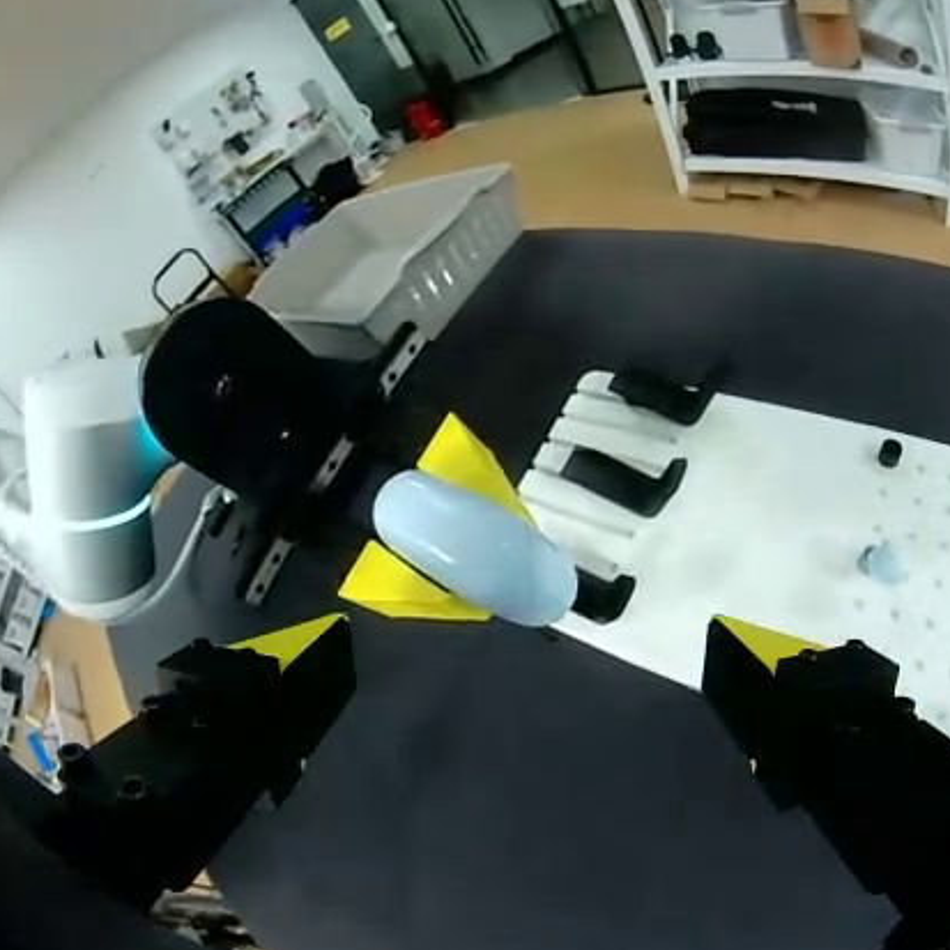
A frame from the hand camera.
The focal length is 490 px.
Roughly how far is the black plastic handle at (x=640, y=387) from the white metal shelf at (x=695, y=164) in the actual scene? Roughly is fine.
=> Measured point to point, the black plastic handle at (x=640, y=387) and the white metal shelf at (x=695, y=164) are 74 inches apart.
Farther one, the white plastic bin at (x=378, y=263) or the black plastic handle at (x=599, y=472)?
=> Between the black plastic handle at (x=599, y=472) and the white plastic bin at (x=378, y=263), the one that lies farther from the camera is the white plastic bin.
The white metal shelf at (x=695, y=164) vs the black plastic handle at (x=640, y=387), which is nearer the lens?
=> Between the white metal shelf at (x=695, y=164) and the black plastic handle at (x=640, y=387), the lens is nearest to the black plastic handle.
